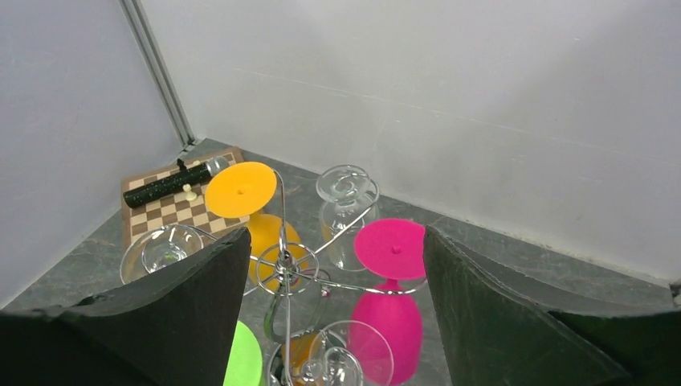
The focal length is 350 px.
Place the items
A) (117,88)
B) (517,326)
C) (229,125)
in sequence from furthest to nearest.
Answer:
(229,125) → (117,88) → (517,326)

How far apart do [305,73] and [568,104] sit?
18.38 inches

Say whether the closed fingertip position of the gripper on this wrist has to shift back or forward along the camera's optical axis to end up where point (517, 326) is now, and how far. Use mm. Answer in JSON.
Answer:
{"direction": "back", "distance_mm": 78}

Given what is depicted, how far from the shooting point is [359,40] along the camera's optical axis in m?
0.608

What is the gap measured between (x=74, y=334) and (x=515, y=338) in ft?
0.261

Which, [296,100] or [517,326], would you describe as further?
[296,100]

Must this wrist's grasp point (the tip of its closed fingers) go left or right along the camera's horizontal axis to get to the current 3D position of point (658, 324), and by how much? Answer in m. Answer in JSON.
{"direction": "right", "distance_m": 0.041}

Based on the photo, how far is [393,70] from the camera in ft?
2.029

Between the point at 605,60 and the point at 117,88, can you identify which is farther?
the point at 117,88

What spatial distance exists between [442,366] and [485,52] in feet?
1.636

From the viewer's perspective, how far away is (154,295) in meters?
0.078

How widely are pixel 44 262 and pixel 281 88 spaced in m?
0.608

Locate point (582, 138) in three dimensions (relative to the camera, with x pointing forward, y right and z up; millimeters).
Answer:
(558, 396, 90)

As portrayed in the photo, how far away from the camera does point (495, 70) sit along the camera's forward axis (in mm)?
546

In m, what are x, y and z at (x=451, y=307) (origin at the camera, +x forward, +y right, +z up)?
(0.112, 0.036, -0.037)

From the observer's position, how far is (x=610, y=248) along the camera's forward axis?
66.8cm

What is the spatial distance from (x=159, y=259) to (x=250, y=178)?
0.117 m

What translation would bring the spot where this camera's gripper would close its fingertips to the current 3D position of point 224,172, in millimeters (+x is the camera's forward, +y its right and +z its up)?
(222, -121, 40)

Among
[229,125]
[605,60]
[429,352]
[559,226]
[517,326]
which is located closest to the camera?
[517,326]

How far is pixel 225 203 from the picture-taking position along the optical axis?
1.132 feet

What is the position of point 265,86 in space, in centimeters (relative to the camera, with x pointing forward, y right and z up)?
(76.6, -16.3, 23.9)

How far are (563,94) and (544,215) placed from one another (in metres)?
0.259

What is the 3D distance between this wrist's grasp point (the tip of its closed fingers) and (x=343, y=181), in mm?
213

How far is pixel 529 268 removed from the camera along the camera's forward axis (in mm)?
671

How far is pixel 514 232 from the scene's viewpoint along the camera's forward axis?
0.727 meters

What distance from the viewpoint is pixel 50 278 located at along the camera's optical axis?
0.677 meters

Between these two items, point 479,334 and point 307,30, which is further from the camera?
point 307,30
